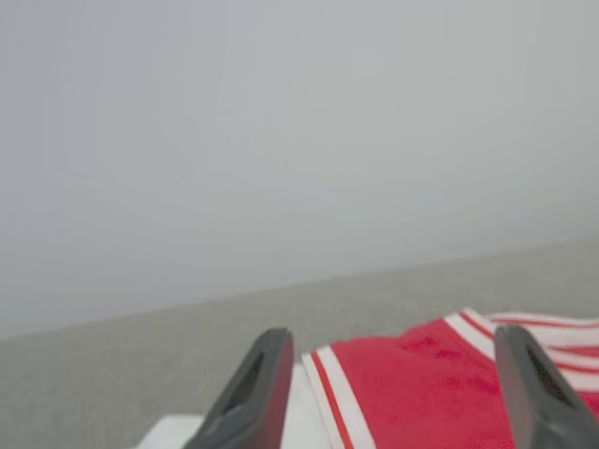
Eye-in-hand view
depth offset the point at (70, 349) relative to the point at (154, 436) = 8 centimeters
the point at (184, 426) z distance from camera = 27 centimeters
the point at (4, 393) depth = 33 centimeters
depth offset the point at (371, 417) relative to the point at (538, 396) = 18 centimeters
